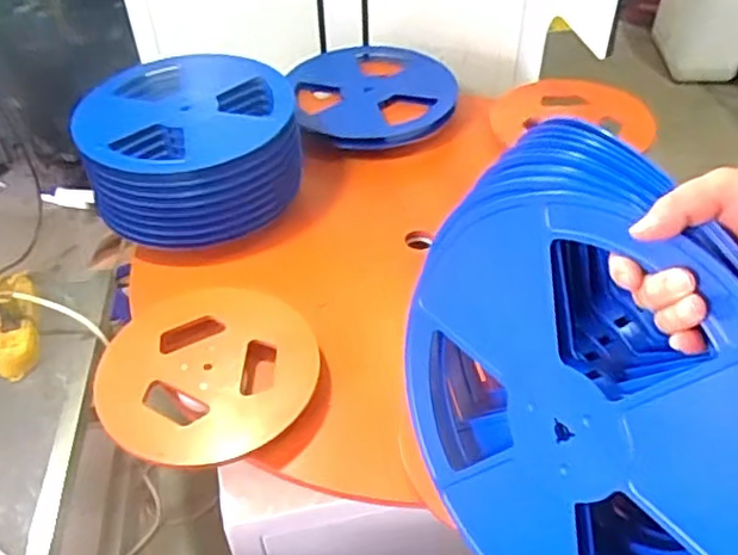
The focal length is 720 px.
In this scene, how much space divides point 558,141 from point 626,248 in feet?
0.33

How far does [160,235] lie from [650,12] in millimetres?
2137

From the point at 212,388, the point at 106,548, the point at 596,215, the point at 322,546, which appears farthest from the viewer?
the point at 106,548

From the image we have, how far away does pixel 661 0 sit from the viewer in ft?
8.26

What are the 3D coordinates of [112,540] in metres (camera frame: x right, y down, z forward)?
(-0.457, 0.468, 1.262)

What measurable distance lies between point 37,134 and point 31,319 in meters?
1.17

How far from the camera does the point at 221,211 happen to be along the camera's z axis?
1.04m

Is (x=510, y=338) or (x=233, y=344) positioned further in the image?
(x=233, y=344)

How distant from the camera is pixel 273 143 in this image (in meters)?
1.02

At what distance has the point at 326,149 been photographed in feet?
3.98

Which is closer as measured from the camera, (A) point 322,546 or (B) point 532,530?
(B) point 532,530

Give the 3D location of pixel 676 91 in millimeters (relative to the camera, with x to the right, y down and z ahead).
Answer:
(1006, -609, 2399)

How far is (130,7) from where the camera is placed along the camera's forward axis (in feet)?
4.88

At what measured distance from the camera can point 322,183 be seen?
118.5cm

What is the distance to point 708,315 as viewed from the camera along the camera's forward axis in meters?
0.40

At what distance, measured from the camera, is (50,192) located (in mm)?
2078

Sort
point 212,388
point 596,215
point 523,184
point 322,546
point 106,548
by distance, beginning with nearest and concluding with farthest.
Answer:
point 596,215 → point 523,184 → point 212,388 → point 322,546 → point 106,548

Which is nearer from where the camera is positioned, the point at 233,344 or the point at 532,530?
the point at 532,530

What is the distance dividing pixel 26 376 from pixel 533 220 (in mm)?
804

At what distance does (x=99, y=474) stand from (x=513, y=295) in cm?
106.0

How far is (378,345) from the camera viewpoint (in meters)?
1.08

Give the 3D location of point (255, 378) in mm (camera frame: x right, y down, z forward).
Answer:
(-140, 125, 884)

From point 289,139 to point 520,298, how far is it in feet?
2.01
